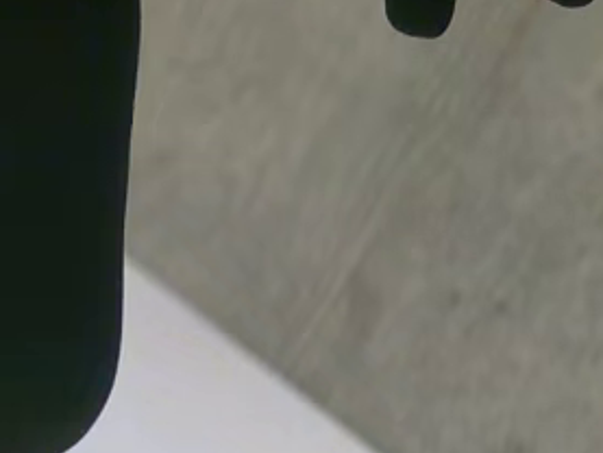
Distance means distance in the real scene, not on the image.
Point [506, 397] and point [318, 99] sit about 30.0 centimetres from each other.
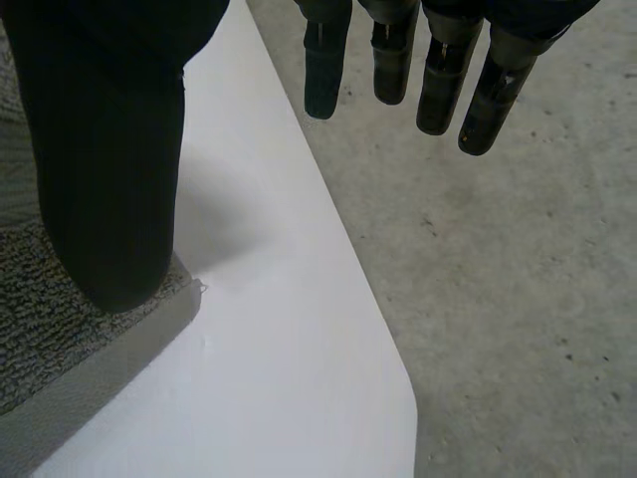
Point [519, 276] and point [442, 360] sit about 15.9 centimetres from each other.
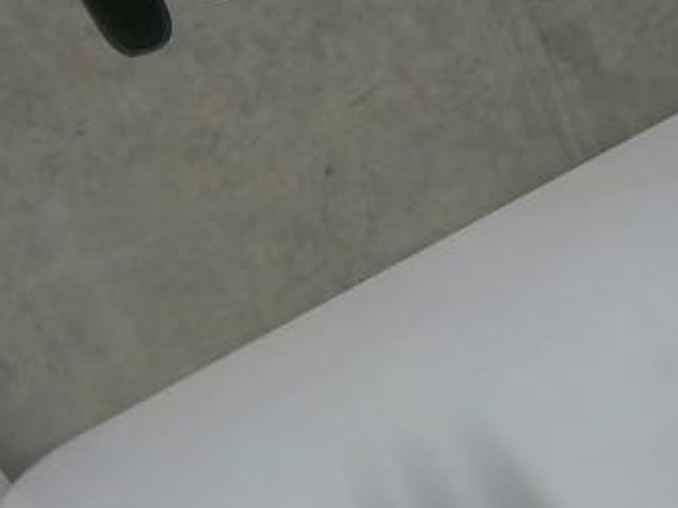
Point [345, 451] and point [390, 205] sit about 29.3 centimetres from each other.
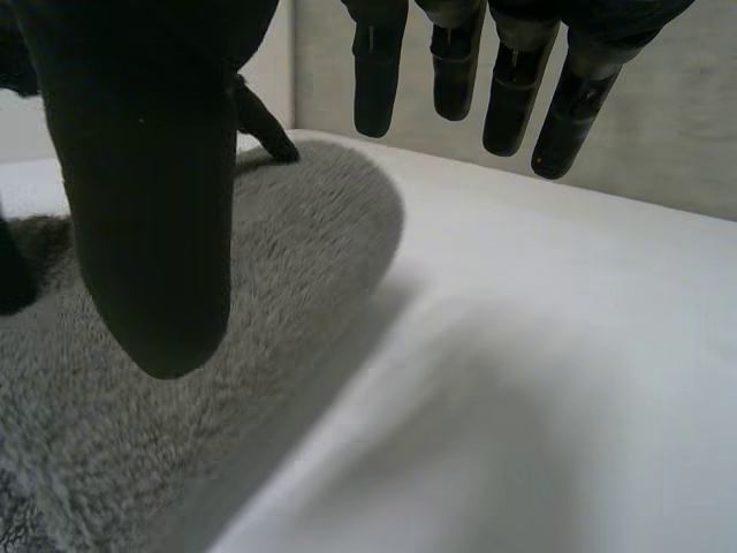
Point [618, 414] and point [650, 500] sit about 5.0 centimetres from each other.
